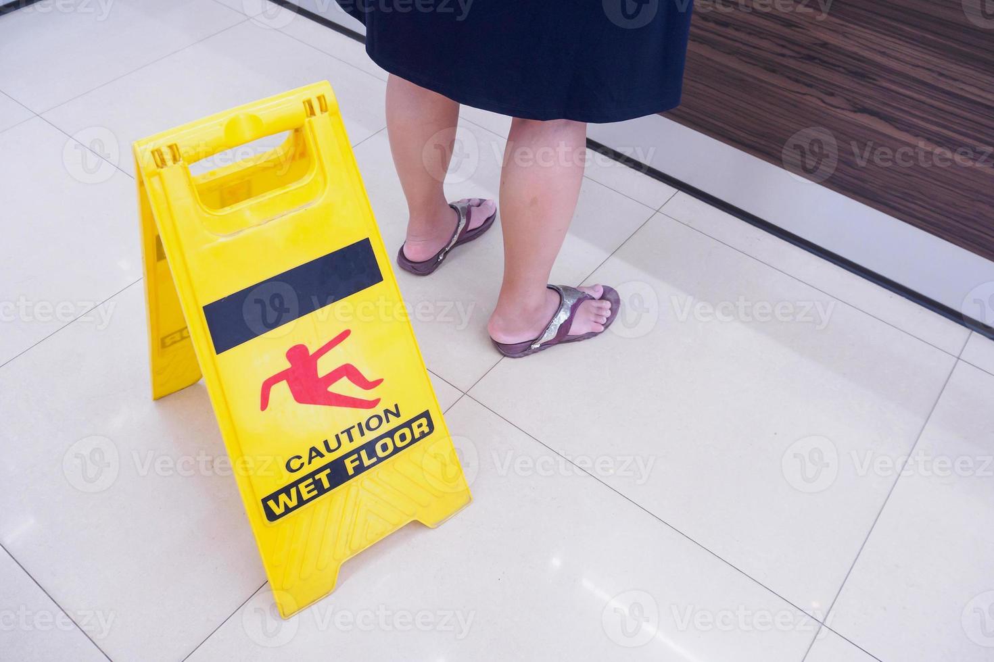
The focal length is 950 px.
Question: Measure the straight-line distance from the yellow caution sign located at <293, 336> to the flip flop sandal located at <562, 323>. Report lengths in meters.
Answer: The yellow caution sign located at <293, 336> and the flip flop sandal located at <562, 323> are 0.51 m apart.

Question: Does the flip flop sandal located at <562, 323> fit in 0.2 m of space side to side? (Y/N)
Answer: Y

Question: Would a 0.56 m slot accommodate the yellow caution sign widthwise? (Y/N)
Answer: Y

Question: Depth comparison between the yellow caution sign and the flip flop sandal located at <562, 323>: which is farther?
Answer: From the camera's viewpoint, the farther of the yellow caution sign and the flip flop sandal located at <562, 323> is the flip flop sandal.

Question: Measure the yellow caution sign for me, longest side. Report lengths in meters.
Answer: The longest side of the yellow caution sign is approximately 0.58 m.

